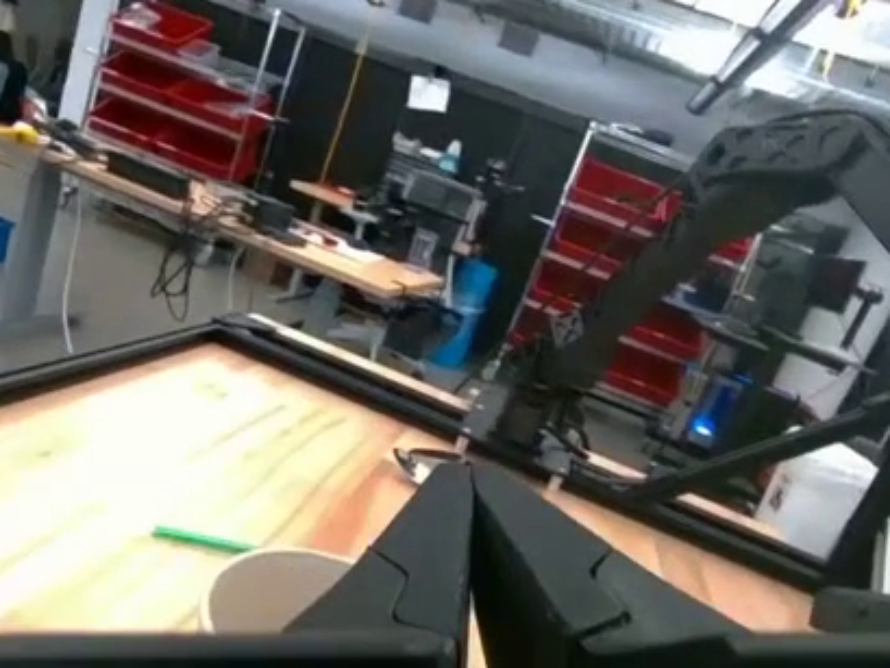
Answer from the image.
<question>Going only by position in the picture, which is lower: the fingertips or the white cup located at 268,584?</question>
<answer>The white cup located at 268,584 is lower in the picture.</answer>
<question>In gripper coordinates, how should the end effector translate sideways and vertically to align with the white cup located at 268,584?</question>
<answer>The gripper should go 62 millimeters left and 104 millimeters down.</answer>
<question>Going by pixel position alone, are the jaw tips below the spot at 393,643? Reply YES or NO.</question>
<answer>NO.</answer>
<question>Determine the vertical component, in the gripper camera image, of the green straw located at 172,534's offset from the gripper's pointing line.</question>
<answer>Just 187 millimeters down.</answer>
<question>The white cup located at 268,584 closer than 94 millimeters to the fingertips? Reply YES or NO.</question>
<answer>NO.</answer>
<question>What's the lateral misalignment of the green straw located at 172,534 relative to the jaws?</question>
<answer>Looks like 158 millimeters left.</answer>
